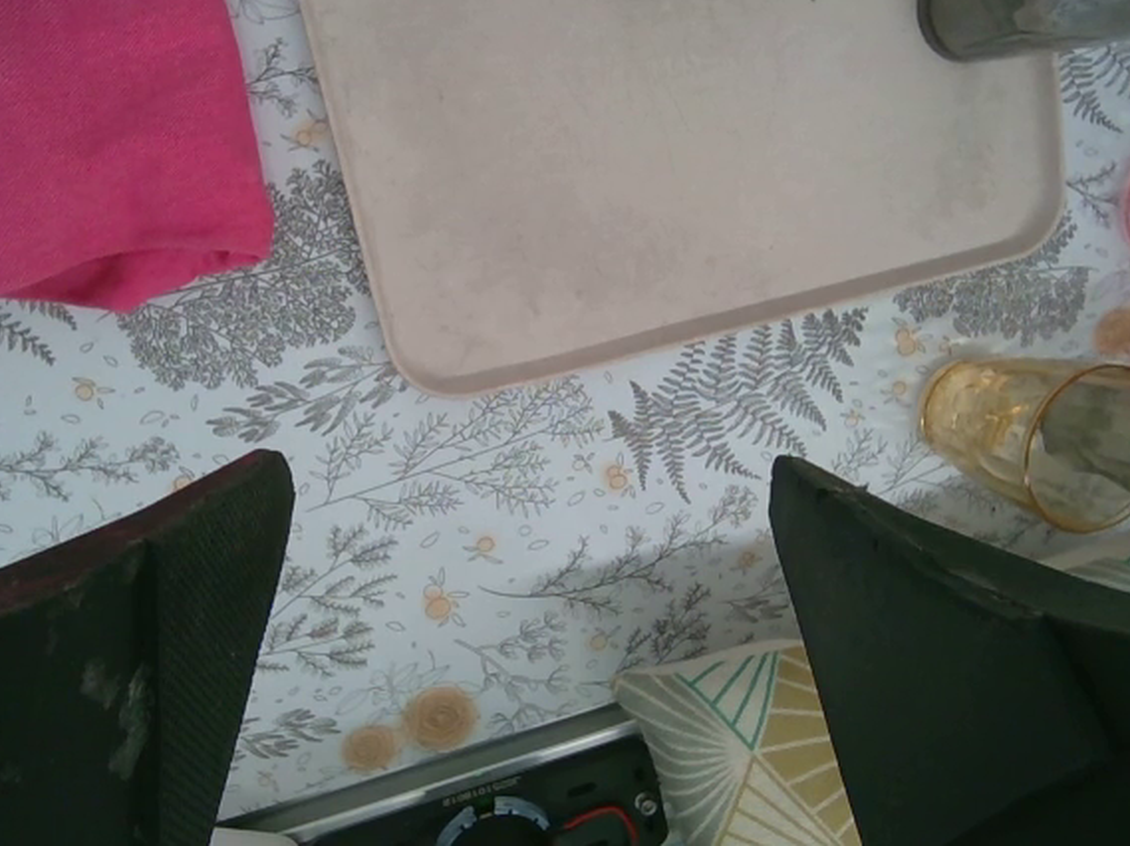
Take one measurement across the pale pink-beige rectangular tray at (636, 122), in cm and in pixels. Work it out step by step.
Physical size ≈ 30.5 cm
Edge pixels: (340, 151), (915, 18)
Size in pixels = √((915 − 340)² + (151 − 18)²) = 590 px
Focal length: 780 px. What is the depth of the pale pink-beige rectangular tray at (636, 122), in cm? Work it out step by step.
Depth = focal length × physical size / size in pixels = 780 × 30.5 / 590 = 40.3 cm
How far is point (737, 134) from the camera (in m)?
0.40
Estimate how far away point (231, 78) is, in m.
0.33
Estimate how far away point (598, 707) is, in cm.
44.5
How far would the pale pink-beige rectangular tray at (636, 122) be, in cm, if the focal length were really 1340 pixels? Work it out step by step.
Depth = focal length × physical size / size in pixels = 1340 × 30.5 / 590 = 69.3 cm
